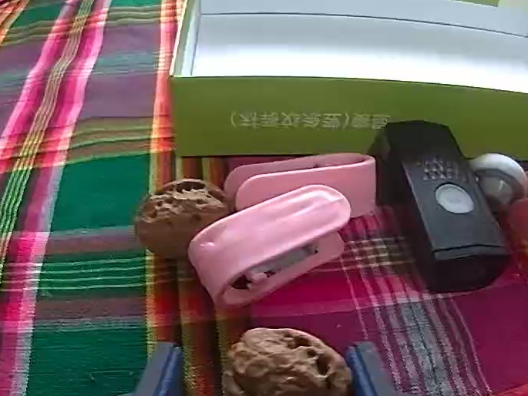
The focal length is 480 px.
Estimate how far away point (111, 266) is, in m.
0.150
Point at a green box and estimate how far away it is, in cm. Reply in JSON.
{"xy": [287, 57], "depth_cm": 23.9}
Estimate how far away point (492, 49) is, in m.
0.265
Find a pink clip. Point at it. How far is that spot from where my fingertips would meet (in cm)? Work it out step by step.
Where the fingertips would meet: at (262, 357), depth ≈ 13.1 cm
Pink clip: at (274, 241), depth ≈ 12.9 cm
Forward = object depth − fingertip depth = 12.9 − 13.1 = -0.2 cm
Right of the fingertips ≈ 0.3 cm
Down from the fingertips ≈ -3.3 cm
Total distance = √(forward² + right² + down²) = √((-0.2)² + 0.3² + (-3.3)²) = 3.3 cm
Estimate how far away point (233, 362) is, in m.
0.106
